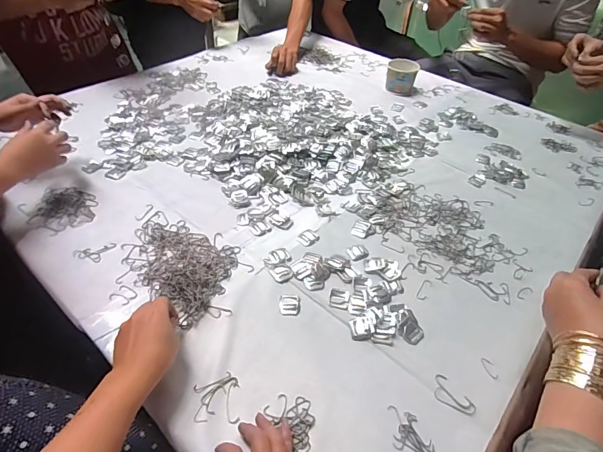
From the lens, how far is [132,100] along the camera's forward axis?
106.8 cm

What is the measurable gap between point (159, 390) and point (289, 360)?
0.545ft

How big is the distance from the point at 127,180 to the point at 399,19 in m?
1.98

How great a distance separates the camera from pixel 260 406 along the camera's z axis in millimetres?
477

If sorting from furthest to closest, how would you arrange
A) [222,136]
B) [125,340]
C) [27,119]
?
[222,136]
[27,119]
[125,340]

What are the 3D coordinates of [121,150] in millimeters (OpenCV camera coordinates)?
(-404, -168, 886)

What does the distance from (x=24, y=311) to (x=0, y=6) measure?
2.914 ft

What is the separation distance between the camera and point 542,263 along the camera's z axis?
677 mm

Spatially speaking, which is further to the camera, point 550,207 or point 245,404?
point 550,207

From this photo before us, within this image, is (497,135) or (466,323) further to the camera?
(497,135)

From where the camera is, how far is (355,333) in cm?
54.9

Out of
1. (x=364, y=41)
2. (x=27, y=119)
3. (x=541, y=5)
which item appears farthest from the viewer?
(x=364, y=41)

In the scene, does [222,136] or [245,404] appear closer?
[245,404]

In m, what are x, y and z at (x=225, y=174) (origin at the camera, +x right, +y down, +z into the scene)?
(-0.159, -0.108, 0.819)

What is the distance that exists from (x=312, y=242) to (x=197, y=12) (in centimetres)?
102.7

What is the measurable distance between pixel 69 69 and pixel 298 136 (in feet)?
2.78

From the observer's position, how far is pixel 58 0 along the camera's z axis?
1100 mm

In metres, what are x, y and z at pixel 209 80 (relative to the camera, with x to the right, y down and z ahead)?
(-0.280, -0.441, 1.193)

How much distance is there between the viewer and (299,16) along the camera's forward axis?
1.33m

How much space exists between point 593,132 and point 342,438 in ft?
3.54

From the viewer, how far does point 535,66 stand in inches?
52.74

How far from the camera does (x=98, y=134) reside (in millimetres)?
931

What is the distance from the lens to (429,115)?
106.6 cm
